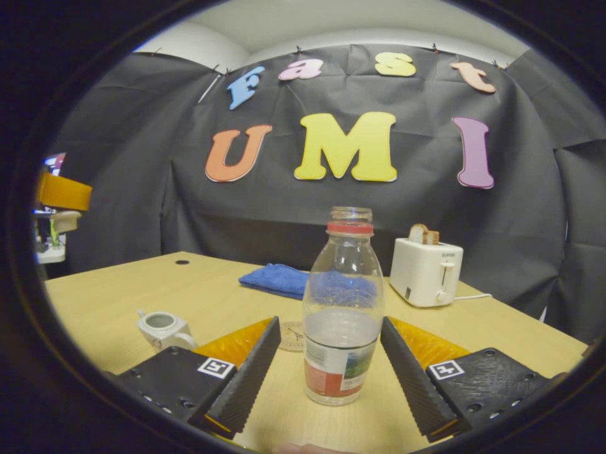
The surface at (x=281, y=168) is at a depth of 75.6 cm.
Ranking the surface at (x=269, y=333) and the surface at (x=343, y=104) by depth, the farther comes out as the surface at (x=343, y=104).
The distance from the camera to the surface at (x=351, y=266) is 12.1 cm.
The distance between the lens and the surface at (x=184, y=261) is 70.4 cm.
Relative to the camera, the surface at (x=238, y=322) sits at a depth of 31.7 cm.
The segment joining the surface at (x=351, y=266) and the surface at (x=281, y=168) has a length of 70.4 cm.
The range from the camera to the surface at (x=409, y=149) is 56.3 cm.
Between the surface at (x=238, y=322) and the surface at (x=343, y=104), the distance is 86.4 cm.
